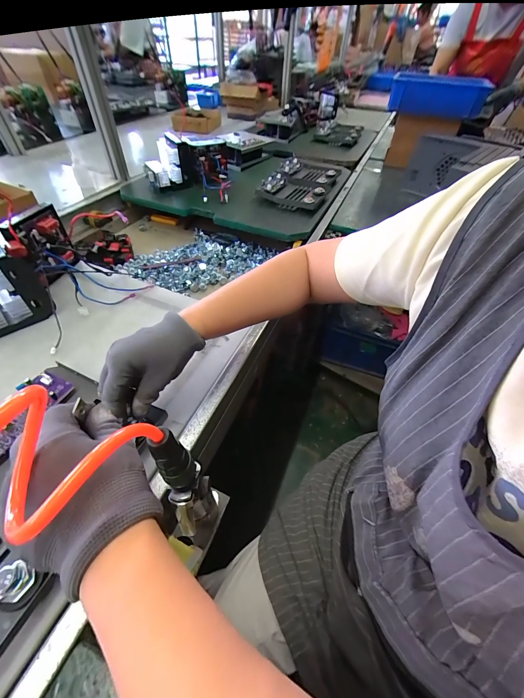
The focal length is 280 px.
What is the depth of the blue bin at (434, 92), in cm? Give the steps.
Edge pixels: (390, 91), (485, 101)
Physical size ≈ 33.0 cm
Apparent size = √((485 - 390)² + (101 - 91)²) = 96 px
Depth = focal length · physical size / apparent size = 280 · 33.0 / 96 = 96.2 cm
